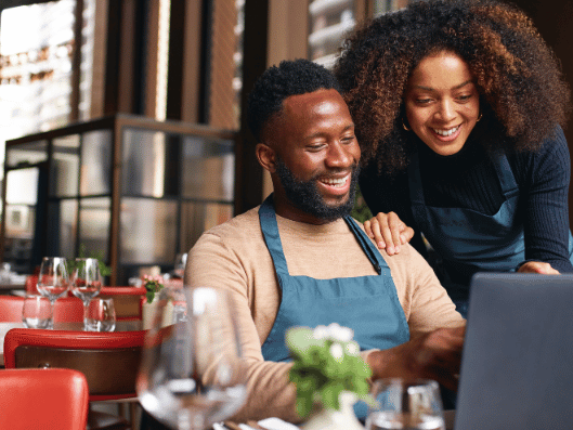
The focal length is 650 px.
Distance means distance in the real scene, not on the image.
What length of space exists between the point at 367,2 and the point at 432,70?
4.02m

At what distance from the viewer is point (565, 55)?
15.3 ft

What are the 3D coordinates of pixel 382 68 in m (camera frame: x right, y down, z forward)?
(0.24, -0.37, 1.63)

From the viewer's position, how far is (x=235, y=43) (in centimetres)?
669

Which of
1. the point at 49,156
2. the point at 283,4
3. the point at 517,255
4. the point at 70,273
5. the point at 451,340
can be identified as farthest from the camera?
the point at 49,156

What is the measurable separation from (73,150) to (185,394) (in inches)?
239

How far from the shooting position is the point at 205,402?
0.59 m

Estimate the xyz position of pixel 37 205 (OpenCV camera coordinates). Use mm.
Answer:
(-2626, -103, 6806)

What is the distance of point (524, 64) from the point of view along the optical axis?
1627mm

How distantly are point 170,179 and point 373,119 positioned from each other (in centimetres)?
469

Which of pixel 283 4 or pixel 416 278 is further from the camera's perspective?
pixel 283 4

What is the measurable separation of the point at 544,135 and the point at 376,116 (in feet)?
1.36

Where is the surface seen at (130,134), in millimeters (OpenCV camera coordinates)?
(-1403, -721, 5809)

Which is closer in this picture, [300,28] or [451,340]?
[451,340]

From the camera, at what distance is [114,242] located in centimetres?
567

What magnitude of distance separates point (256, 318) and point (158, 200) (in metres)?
4.89

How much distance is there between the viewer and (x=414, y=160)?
68.3 inches

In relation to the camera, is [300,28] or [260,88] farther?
[300,28]

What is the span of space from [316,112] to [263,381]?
64cm

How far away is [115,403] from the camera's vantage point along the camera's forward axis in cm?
378

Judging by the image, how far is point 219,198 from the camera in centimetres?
635

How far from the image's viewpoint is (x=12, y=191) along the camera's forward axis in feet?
23.6

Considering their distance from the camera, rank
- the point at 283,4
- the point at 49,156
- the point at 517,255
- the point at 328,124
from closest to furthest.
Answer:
the point at 328,124 → the point at 517,255 → the point at 283,4 → the point at 49,156
